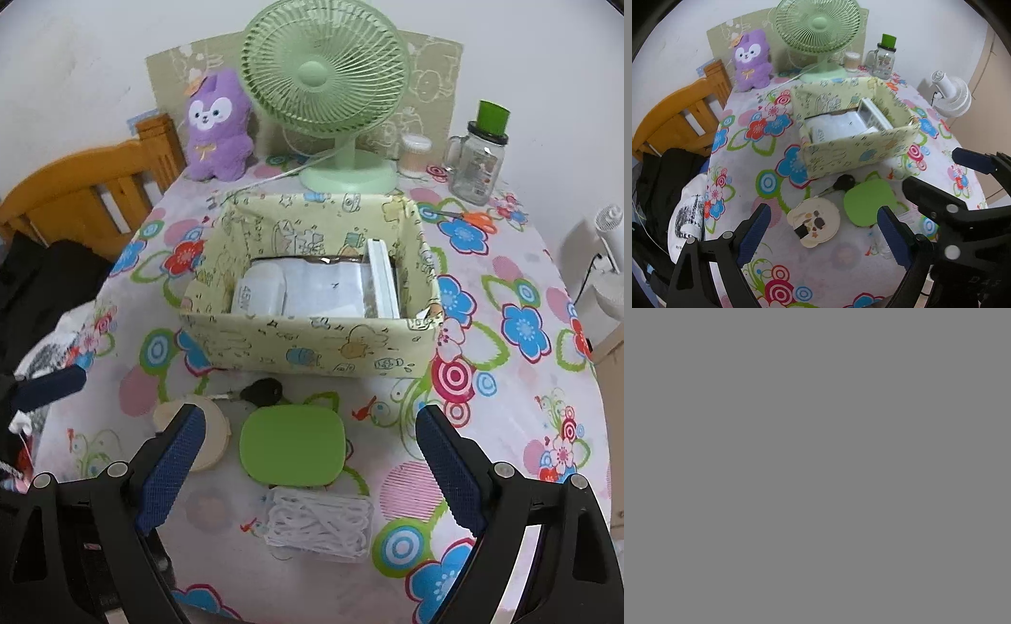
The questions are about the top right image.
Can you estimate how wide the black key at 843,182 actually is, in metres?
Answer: 0.029m.
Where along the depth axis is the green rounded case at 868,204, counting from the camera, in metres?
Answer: 0.231m.
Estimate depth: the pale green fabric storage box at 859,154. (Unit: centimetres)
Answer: 21.9cm.
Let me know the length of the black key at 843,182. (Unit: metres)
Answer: 0.042m.
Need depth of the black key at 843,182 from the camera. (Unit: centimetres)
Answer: 25.4cm.
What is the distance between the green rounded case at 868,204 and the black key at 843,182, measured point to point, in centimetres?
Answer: 5.8cm.
